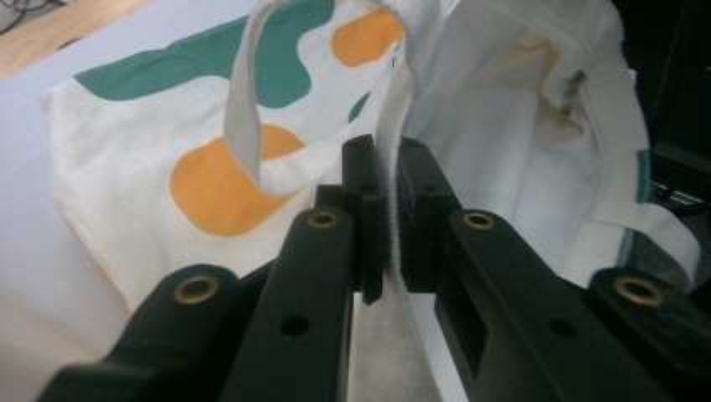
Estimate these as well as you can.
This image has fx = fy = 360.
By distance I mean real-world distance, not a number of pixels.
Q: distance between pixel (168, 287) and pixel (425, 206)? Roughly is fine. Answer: ~5 cm
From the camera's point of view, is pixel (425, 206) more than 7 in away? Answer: No
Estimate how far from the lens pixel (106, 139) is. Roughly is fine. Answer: ~22 cm
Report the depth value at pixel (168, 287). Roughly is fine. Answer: ~6 cm
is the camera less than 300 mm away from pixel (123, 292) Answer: Yes
